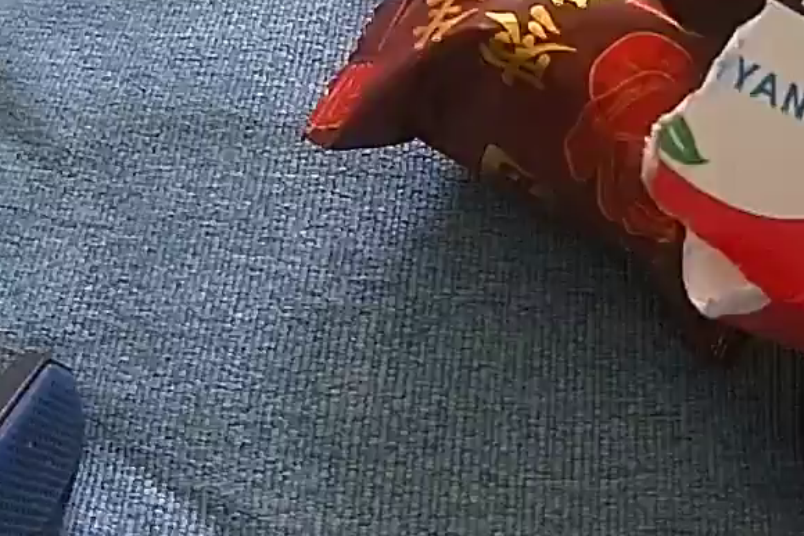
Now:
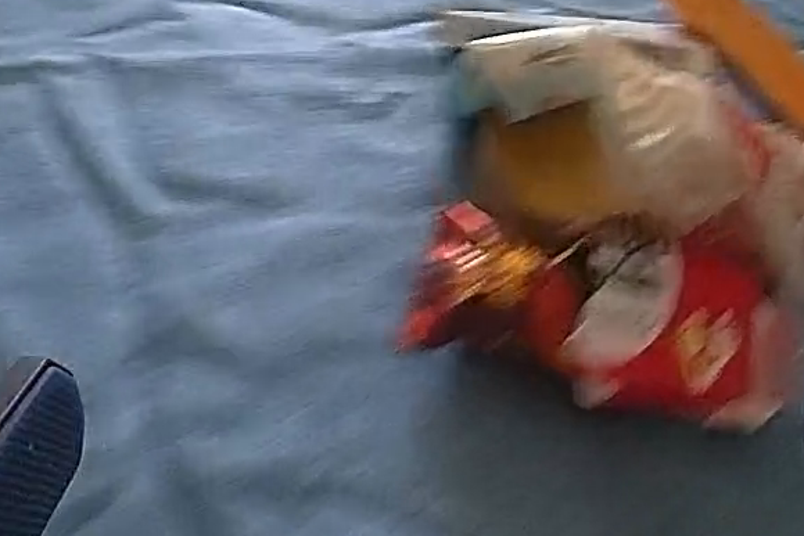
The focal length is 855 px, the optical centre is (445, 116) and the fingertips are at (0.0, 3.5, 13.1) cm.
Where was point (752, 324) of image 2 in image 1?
out of view
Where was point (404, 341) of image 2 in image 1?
[318, 122]
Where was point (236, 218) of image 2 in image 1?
out of view
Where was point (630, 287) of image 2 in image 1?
out of view
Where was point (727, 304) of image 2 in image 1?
out of view
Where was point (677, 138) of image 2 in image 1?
out of view
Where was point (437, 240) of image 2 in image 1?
out of view
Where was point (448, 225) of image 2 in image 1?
out of view
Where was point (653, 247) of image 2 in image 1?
out of view
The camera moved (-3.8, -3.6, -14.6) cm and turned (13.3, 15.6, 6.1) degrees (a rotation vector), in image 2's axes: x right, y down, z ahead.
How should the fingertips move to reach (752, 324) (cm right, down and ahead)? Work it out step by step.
Match in image 1: out of view, so can't triangulate
Depth ≈ 25.7 cm
Right of the camera ≈ 9.9 cm
Down from the camera ≈ 6.7 cm
Offset = (right, down, depth) − fingertips = (9.9, 6.7, 25.7) − (0.0, 3.5, 13.1) = (9.9, 3.2, 12.6) cm
Between the fingers? no
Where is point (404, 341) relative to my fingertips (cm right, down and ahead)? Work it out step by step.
Match in image 1: (318, 122)
Lens distortion: small
Corrected for the turn = (318, 122) rotated by (-13.3, -15.6, -6.1) degrees = (67, 363)
Disparity in x = 67 − 404 = -337 px
Pixels from centre = 67 − 445 = -378 px
Depth = (focal length × move right − pixels from centre × move ahead) ÷ disparity = (855 × (-3.8) − (-378) × (-14.6)) ÷ (-337) = (-3249 − 5518.8) ÷ (-337) = -8767.8 ÷ (-337) = 26.0 cm
Right of the camera ≈ -1.3 cm
Down from the camera ≈ 7.0 cm
Offset = (right, down, depth) − fingertips = (-1.3, 7.0, 26.0) − (0.0, 3.5, 13.1) = (-1.3, 3.5, 12.9) cm
Between the fingers? no
